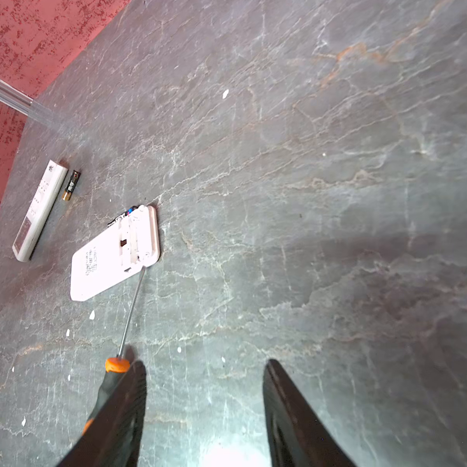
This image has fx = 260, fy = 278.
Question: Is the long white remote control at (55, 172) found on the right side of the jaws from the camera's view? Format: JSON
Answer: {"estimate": false}

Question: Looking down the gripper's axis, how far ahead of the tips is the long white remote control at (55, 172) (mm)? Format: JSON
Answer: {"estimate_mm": 344}

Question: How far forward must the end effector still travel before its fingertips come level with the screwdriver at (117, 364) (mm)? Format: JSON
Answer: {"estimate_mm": 85}

